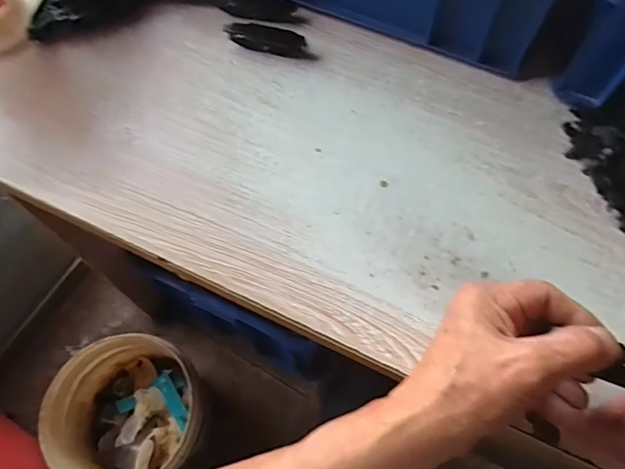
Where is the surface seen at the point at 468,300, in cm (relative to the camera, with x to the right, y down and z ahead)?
(9.3, 3.9, 28.0)

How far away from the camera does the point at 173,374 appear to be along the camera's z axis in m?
0.976

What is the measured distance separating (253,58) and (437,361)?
33.8 centimetres

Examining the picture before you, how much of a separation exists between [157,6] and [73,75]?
0.361ft

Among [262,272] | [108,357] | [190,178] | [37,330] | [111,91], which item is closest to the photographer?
[262,272]

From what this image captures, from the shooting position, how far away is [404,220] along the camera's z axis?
385 mm

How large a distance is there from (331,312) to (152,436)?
2.375ft

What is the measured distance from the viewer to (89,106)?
441 mm

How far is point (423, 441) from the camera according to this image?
251 mm

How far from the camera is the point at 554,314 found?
0.928 feet

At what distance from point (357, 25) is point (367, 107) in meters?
0.102

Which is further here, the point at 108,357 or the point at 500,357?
the point at 108,357

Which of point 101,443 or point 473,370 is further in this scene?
point 101,443

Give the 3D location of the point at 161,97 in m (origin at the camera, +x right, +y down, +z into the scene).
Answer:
(-0.143, -0.129, 0.444)

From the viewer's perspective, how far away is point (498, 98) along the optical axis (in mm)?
433

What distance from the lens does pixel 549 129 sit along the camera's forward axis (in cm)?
42.1

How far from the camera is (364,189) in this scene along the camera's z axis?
15.60 inches

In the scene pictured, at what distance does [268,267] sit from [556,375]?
0.209 metres

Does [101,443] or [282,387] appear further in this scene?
[282,387]

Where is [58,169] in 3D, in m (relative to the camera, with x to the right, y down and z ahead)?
(-0.215, -0.054, 0.397)

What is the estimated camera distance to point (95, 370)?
92.6cm

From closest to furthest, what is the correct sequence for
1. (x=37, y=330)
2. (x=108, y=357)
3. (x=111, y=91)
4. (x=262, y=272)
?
(x=262, y=272) → (x=111, y=91) → (x=108, y=357) → (x=37, y=330)

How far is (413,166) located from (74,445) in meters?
0.802
